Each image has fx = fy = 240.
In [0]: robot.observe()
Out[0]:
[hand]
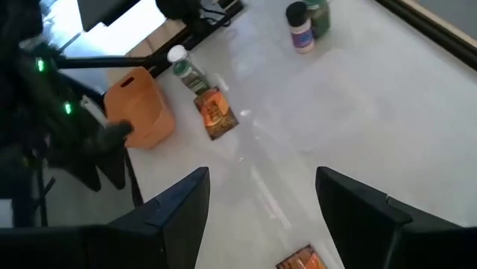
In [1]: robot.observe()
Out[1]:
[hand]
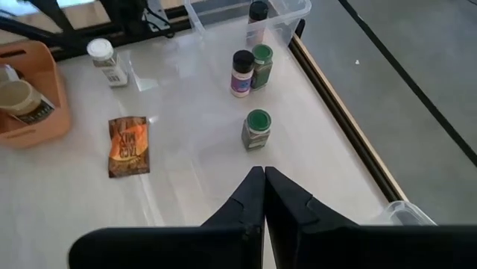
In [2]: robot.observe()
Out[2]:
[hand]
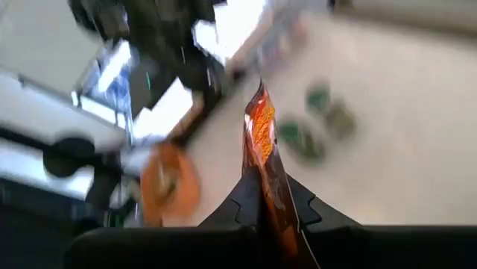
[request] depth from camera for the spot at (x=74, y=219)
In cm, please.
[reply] About 77.6 cm.
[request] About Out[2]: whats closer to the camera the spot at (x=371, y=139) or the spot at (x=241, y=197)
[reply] The spot at (x=241, y=197).
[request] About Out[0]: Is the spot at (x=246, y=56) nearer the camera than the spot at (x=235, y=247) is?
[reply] No.
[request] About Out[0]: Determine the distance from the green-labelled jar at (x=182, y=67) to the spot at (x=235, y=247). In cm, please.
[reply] About 40.3 cm.
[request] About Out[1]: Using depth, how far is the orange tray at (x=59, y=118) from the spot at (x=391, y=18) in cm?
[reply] About 243.1 cm.
